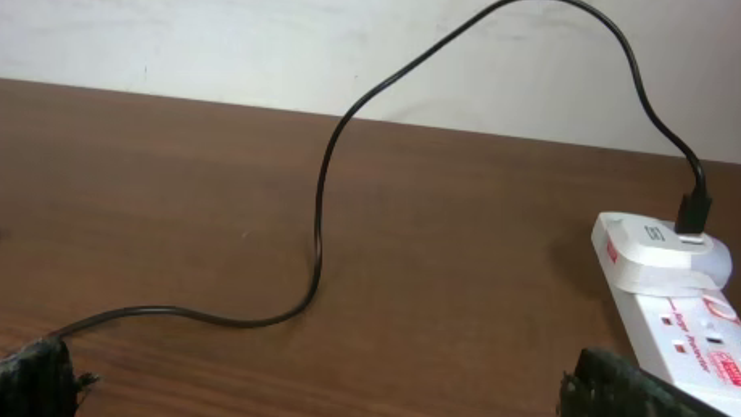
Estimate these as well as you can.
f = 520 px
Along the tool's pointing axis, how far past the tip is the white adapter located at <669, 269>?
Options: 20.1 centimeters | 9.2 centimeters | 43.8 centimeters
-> 20.1 centimeters
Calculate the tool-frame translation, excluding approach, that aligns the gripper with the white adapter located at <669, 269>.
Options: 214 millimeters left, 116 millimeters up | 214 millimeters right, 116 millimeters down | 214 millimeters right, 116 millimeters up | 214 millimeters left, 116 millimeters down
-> 214 millimeters right, 116 millimeters down
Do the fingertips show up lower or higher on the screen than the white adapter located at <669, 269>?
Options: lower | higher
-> lower
